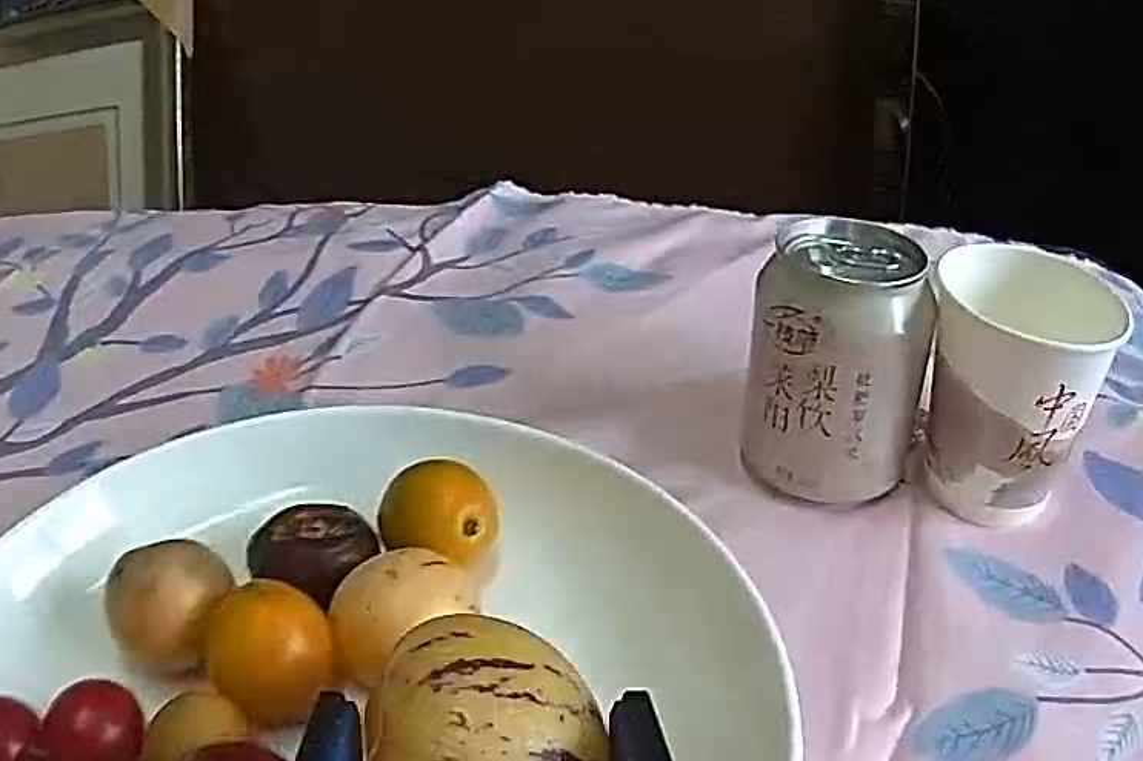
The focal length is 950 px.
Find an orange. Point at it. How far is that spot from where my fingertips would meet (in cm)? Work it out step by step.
Where the fingertips would meet: pixel (493, 743), depth ≈ 12.9 cm
Orange: pixel (269, 643), depth ≈ 24.6 cm
Ahead = object depth - fingertip depth = 24.6 - 12.9 = 11.7 cm
Right of the fingertips ≈ -5.8 cm
Down from the fingertips ≈ 0.6 cm
Straight-line distance = √(ahead² + right² + down²) = √(11.7² + (-5.8)² + 0.6²) = 13.1 cm
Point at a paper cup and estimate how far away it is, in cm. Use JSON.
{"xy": [1014, 289], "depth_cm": 29.8}
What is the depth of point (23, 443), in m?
0.398
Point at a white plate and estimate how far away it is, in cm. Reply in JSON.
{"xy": [603, 568], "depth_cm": 29.0}
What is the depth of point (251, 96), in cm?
110.0
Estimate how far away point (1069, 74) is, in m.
0.775
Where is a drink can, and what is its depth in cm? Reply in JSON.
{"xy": [843, 295], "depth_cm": 28.4}
